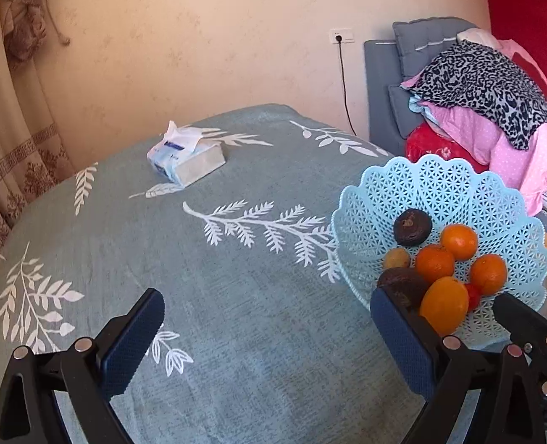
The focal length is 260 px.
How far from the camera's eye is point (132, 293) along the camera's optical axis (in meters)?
0.251

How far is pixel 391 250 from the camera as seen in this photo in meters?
0.222

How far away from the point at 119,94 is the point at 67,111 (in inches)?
10.46

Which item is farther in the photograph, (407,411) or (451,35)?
(451,35)

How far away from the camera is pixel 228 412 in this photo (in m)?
0.150

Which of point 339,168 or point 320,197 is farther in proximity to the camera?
point 339,168

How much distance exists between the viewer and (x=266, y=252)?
27.4cm

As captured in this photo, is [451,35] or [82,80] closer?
[82,80]

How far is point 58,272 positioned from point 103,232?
0.101 m

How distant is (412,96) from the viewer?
1.191 m

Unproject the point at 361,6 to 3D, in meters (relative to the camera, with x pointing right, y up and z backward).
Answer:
(0.547, 1.295, -1.083)

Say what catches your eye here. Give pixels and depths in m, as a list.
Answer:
- desk (228, 317): 0.220 m

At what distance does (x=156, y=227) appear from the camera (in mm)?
330

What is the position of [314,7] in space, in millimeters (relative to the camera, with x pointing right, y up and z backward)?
(231, 1139, -1016)

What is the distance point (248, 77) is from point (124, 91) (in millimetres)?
594

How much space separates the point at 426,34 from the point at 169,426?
191.8 cm

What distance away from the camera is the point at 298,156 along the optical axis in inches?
16.43

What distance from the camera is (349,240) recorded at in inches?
8.93
